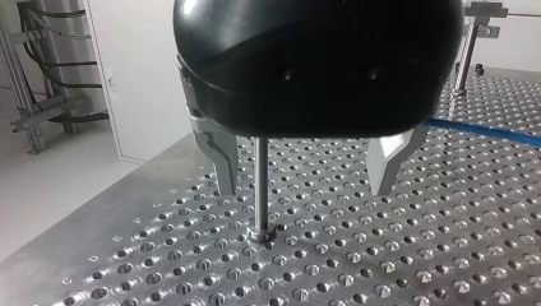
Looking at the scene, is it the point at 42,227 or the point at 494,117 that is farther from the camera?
the point at 42,227

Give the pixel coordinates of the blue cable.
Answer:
(491,131)

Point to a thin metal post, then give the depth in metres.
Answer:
(260, 185), 0.235 metres

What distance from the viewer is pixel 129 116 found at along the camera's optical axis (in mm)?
1601

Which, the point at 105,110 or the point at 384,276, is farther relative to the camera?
the point at 105,110

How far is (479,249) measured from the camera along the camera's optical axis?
9.63 inches

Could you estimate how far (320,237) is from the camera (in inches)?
9.97

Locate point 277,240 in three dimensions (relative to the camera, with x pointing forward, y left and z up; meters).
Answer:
(0.250, -0.002, -0.049)

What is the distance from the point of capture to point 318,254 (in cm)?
23.9

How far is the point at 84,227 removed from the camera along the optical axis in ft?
0.85

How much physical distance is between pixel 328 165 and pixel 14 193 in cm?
160.0

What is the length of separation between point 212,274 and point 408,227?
0.441ft

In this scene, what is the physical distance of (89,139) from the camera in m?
1.92

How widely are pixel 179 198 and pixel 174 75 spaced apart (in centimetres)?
122.5

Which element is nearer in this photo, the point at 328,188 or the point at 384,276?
the point at 384,276

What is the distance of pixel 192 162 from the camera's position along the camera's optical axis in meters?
0.34

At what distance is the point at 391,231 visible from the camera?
10.23 inches

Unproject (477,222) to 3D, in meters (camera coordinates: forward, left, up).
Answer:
(0.269, -0.140, -0.040)

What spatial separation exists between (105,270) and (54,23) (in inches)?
74.69
